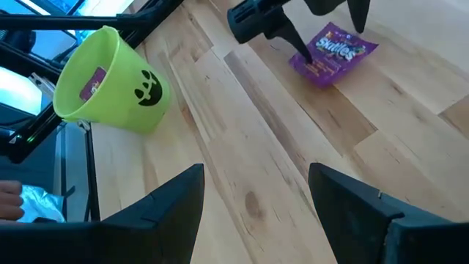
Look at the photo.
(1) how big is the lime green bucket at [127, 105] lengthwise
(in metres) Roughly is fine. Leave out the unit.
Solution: 0.17
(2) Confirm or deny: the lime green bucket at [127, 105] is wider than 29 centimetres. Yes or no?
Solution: No.
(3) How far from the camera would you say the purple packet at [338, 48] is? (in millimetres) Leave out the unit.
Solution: 275
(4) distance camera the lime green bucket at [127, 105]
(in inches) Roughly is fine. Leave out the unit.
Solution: 13
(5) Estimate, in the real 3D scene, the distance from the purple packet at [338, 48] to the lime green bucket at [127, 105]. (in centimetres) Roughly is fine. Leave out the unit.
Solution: 29
